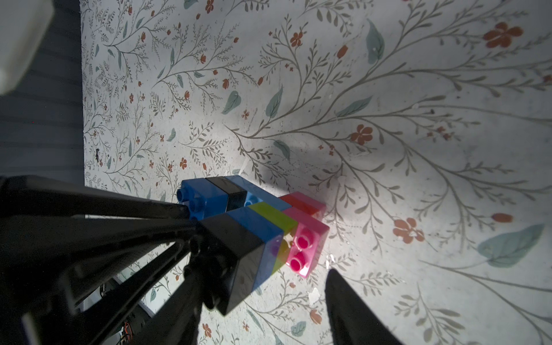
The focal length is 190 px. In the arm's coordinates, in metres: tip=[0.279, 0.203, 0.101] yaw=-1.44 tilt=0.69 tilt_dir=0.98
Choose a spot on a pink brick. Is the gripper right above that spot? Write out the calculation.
Pink brick: at (304, 239)
Spot straight below the gripper: (297, 251)
Error right in the picture: about 0.004 m
Error up in the picture: about 0.009 m
Picture right, in the arm's axes = (cos(yaw), sin(yaw)) = (cos(-1.44), sin(-1.44)) = (0.130, -0.991)
Picture up, in the arm's axes = (-sin(yaw), cos(yaw)) = (0.991, 0.130)
Move = error right * picture right + error up * picture up = 0.004 * (0.130, -0.991) + 0.009 * (0.991, 0.130) = (0.009, -0.003) m
Target = tip + move = (0.279, 0.203) + (0.009, -0.003) = (0.288, 0.200) m
Distance to move = sqrt(0.009^2 + (-0.003)^2) = 0.009 m
Lined up (within 0.02 m)? 0.009 < 0.02, so yes
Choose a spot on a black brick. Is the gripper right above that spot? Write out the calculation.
Black brick: at (239, 260)
Spot straight below the gripper: (297, 251)
Error right in the picture: about -0.005 m
Error up in the picture: about 0.015 m (measured parallel to the ground, though from here the point appears below the landing spot)
Picture right, in the arm's axes = (cos(yaw), sin(yaw)) = (cos(-1.44), sin(-1.44)) = (0.130, -0.991)
Picture up, in the arm's axes = (-sin(yaw), cos(yaw)) = (0.991, 0.130)
Move = error right * picture right + error up * picture up = -0.005 * (0.130, -0.991) + 0.015 * (0.991, 0.130) = (0.014, 0.007) m
Target = tip + move = (0.279, 0.203) + (0.014, 0.007) = (0.293, 0.210) m
Distance to move = sqrt(0.014^2 + 0.007^2) = 0.016 m
Lined up (within 0.02 m)? 0.016 < 0.02, so yes
